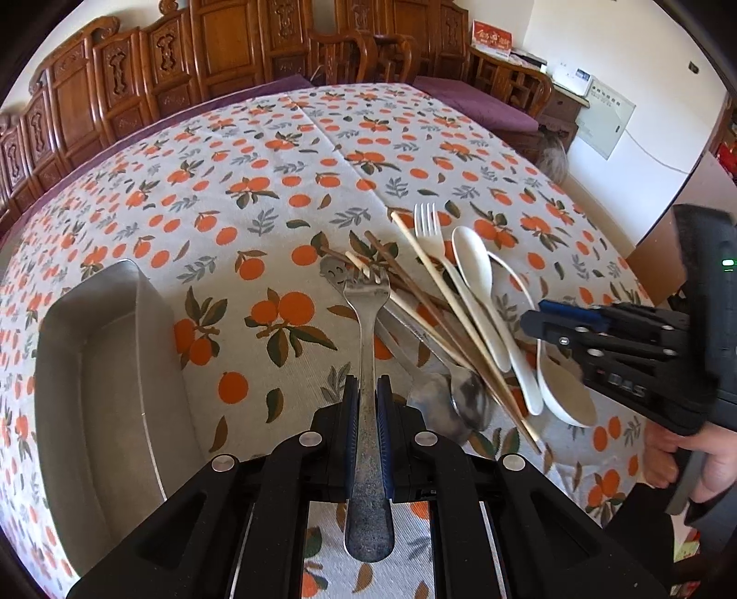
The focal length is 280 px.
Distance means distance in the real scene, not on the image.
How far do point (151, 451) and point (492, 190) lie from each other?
37.8 centimetres

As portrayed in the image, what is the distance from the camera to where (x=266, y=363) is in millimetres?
170

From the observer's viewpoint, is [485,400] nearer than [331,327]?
Yes

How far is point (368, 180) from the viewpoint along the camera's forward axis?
271 millimetres

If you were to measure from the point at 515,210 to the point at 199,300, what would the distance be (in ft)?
1.07

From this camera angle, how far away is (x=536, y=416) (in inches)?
6.41

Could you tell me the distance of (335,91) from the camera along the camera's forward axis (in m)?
0.44

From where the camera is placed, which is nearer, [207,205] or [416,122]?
[207,205]

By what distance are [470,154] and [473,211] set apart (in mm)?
140

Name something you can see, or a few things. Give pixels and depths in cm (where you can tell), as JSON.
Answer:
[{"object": "metal fork", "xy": [367, 332]}, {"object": "grey metal tray", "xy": [65, 369]}, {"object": "tabletop", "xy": [277, 152], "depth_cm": 29.6}, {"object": "white spoon", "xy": [475, 272], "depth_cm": 21.0}, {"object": "white plastic fork", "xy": [429, 231], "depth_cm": 23.5}]

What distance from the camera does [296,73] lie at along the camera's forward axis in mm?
807

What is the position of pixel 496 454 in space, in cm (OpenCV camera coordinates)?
(8.1, 8.9, 15.0)

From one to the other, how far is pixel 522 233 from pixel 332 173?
21.0 cm

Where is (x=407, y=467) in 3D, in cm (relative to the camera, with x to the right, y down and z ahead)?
(1.1, 4.3, 7.1)

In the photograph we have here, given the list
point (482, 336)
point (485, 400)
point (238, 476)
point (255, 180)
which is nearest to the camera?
point (238, 476)

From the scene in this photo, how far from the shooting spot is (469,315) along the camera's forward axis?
0.640ft

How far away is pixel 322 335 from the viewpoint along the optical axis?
0.598 ft

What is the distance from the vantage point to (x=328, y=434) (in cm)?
8.4
